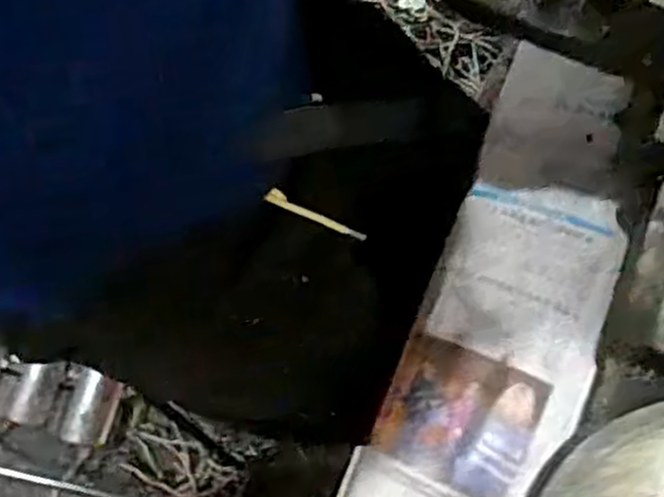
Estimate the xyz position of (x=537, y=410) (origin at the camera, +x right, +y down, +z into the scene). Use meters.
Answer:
(0.125, 0.099, 0.486)

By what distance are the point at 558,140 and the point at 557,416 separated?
0.651 ft

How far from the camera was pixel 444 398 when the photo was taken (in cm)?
50.3

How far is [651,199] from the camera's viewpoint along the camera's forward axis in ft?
1.423

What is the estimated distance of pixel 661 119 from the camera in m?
0.420

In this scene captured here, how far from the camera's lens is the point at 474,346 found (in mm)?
509

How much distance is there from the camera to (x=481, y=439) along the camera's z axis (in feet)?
1.599

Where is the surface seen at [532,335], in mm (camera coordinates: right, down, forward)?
(127, 55, 502)

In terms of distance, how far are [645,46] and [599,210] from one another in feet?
0.365

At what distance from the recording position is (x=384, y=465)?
0.498 m

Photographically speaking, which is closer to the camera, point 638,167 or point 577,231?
point 638,167

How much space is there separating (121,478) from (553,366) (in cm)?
88.0

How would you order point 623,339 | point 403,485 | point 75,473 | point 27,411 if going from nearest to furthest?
point 623,339, point 403,485, point 27,411, point 75,473

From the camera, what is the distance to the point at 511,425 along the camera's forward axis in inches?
19.15

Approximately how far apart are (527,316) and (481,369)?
0.045 m

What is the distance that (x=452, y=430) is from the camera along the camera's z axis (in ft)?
1.624

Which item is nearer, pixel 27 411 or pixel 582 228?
pixel 582 228

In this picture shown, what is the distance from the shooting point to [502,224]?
0.526m

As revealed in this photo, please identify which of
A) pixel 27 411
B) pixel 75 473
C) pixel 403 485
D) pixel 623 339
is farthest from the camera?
pixel 75 473

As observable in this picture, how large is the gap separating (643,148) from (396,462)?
24.0cm

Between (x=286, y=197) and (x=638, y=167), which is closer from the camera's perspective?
(x=638, y=167)

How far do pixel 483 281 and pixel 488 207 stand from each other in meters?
0.052

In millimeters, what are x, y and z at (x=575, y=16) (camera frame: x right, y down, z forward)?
(132, -126, 422)
